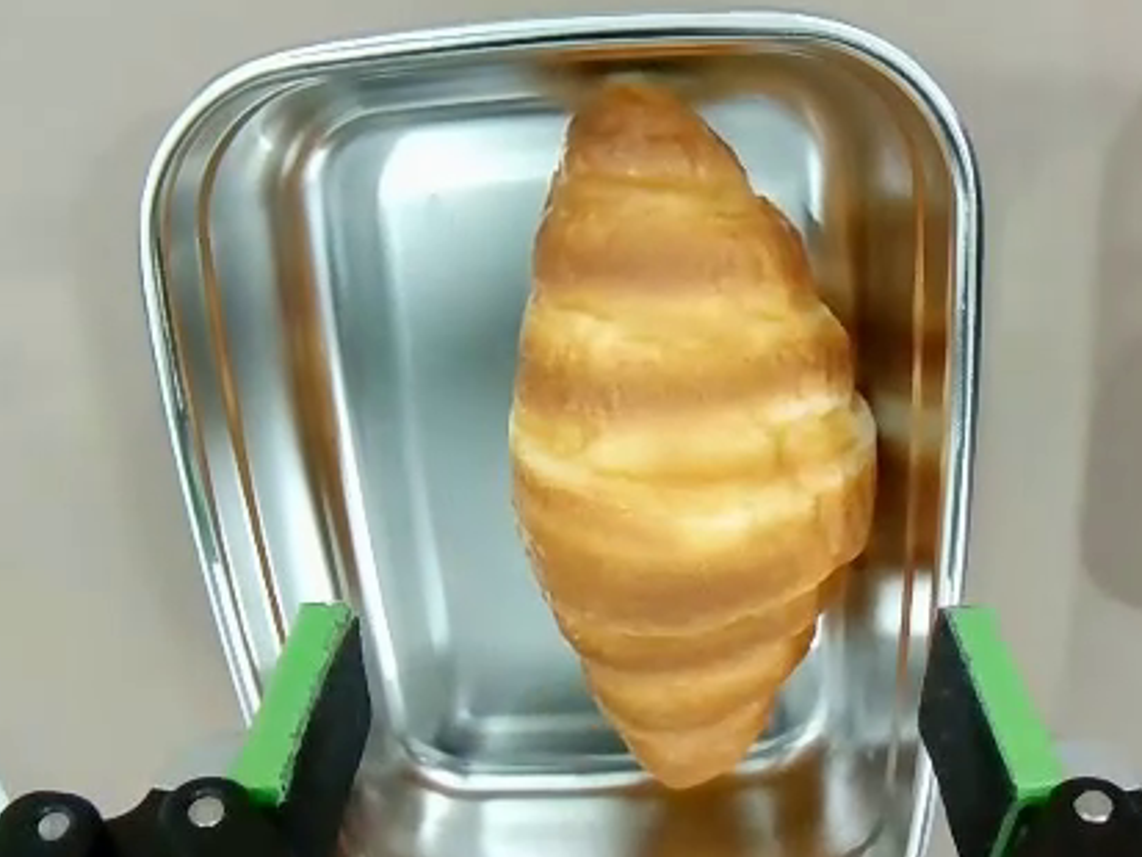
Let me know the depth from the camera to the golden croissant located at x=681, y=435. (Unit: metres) The golden croissant located at x=681, y=435 sits about 0.162 m away.
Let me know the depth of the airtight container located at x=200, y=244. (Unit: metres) The airtight container located at x=200, y=244 sits about 0.149 m away.
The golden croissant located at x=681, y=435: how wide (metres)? That'd be about 0.065 m.
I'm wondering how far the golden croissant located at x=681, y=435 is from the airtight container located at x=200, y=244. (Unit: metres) roughly 0.084 m
